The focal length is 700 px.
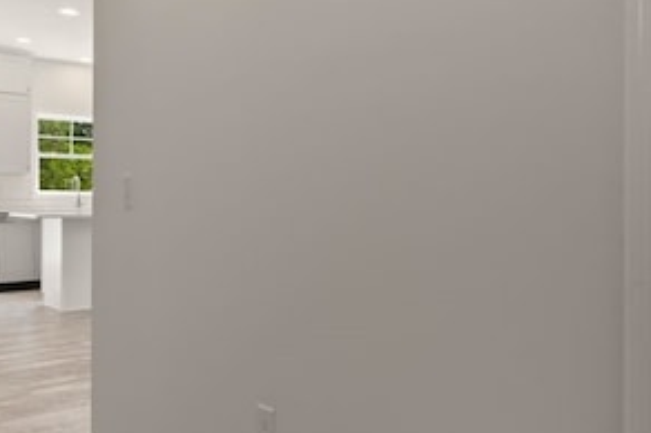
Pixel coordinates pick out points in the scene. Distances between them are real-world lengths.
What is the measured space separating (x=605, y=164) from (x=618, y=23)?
21cm

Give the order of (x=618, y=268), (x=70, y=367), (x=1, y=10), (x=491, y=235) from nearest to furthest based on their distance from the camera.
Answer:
(x=618, y=268), (x=491, y=235), (x=70, y=367), (x=1, y=10)

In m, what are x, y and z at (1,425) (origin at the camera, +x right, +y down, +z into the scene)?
(-1.40, 0.90, 3.13)

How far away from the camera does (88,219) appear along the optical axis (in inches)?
240

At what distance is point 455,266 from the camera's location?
1275 millimetres

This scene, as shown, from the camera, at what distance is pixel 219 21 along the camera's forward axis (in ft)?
6.37

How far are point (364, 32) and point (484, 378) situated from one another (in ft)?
2.43

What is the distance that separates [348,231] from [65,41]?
6.56 metres

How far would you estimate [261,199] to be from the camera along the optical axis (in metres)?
1.77

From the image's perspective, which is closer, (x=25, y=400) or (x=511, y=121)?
(x=511, y=121)

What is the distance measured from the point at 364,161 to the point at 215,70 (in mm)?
696

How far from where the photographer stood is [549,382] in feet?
3.67

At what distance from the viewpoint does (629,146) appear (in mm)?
997

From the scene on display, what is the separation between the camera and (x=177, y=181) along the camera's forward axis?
7.04 feet

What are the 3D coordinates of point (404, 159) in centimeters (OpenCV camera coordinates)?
(16, -11, 137)

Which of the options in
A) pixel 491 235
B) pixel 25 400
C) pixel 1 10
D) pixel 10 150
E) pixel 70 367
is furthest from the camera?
pixel 10 150

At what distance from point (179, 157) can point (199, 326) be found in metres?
0.51

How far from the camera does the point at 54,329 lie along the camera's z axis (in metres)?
5.32

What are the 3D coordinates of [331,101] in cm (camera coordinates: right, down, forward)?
(2, -26, 155)

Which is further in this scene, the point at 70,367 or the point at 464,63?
the point at 70,367

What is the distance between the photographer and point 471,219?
124 cm

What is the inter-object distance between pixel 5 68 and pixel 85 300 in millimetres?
3086
